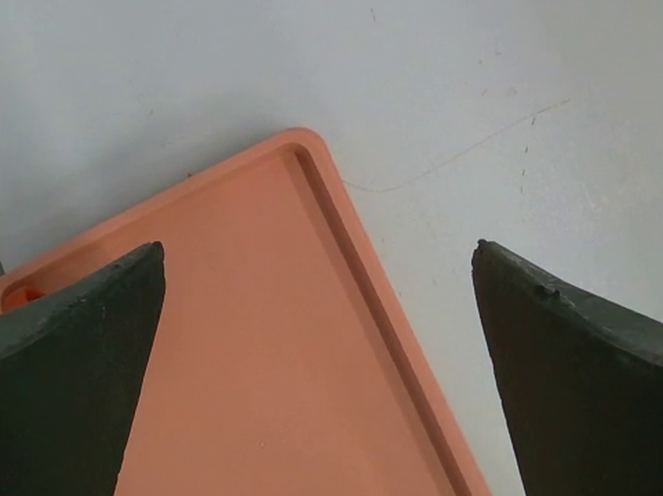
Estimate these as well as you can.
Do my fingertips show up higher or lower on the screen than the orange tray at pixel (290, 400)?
higher

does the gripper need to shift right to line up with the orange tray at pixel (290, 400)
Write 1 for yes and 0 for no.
0

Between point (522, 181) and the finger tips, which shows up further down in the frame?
the finger tips

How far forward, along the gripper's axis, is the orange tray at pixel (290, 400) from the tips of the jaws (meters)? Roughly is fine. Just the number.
0.03

